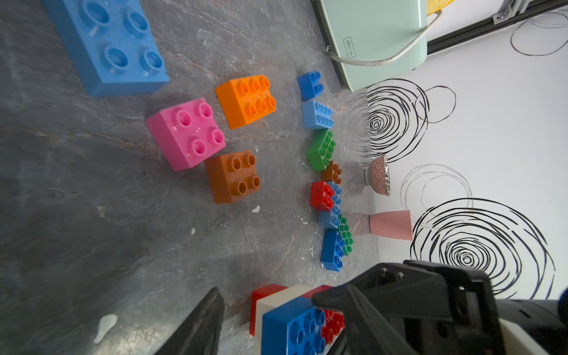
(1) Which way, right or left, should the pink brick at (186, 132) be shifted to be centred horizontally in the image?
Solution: right
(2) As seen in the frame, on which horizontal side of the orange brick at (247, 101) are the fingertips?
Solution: right
